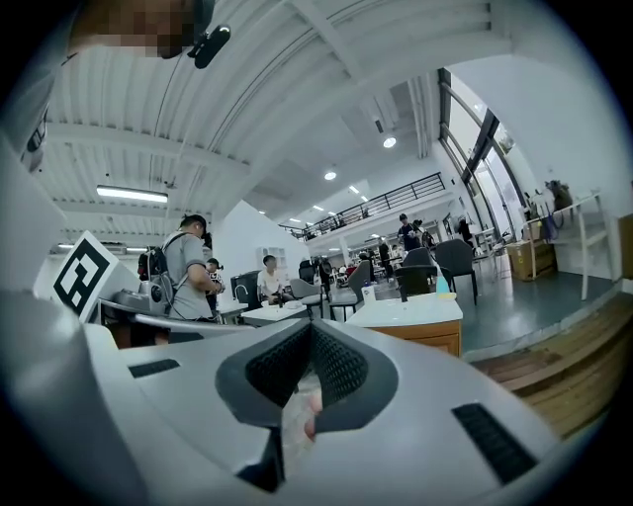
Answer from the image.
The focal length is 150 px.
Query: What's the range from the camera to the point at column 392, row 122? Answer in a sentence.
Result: The camera is separated from the point at column 392, row 122 by 3.84 metres.
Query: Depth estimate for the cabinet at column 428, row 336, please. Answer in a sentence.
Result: The cabinet at column 428, row 336 is at a depth of 0.53 metres.
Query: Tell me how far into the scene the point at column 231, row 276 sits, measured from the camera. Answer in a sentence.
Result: The range from the camera to the point at column 231, row 276 is 3.04 metres.
